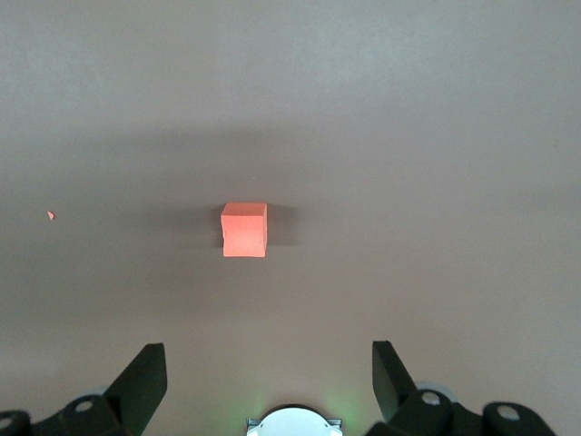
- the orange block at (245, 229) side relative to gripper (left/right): Left
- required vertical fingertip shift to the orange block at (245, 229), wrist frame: Up 0.9 centimeters
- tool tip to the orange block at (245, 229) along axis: 32.3 centimeters
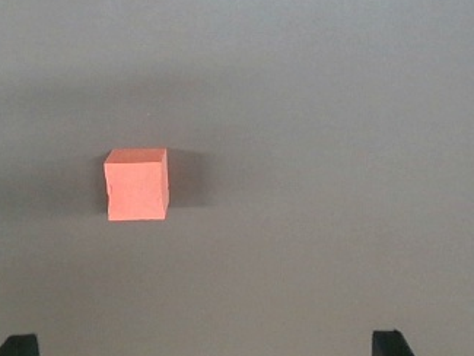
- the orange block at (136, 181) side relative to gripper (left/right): Left
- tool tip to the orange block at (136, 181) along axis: 41.2 centimeters
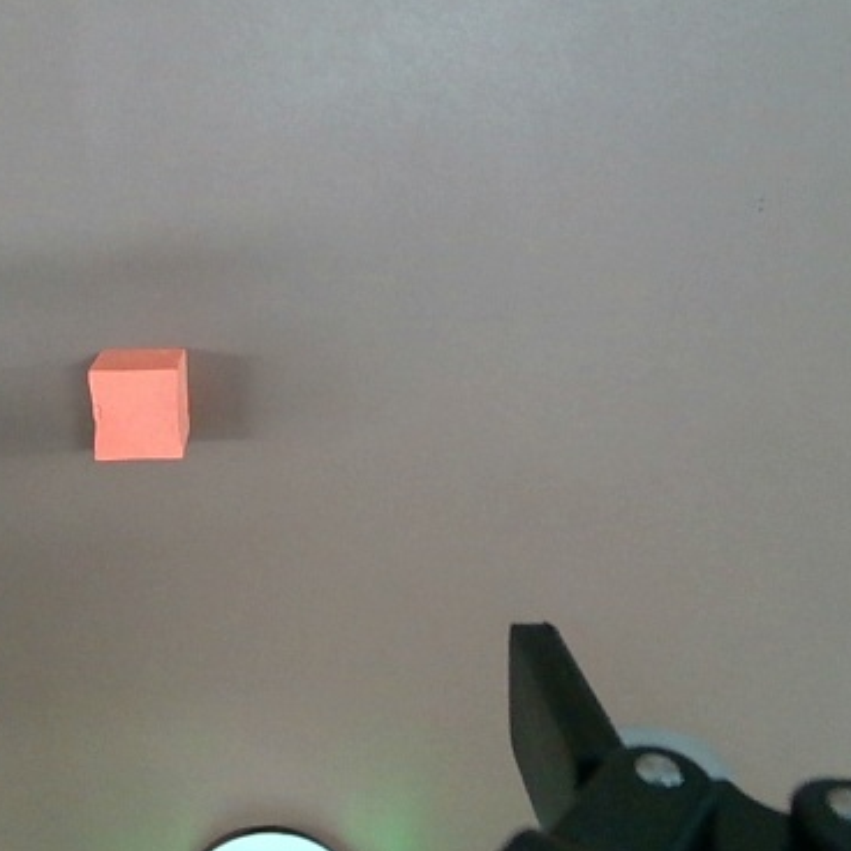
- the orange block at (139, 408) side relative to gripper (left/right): Left
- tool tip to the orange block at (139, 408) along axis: 42.4 centimeters
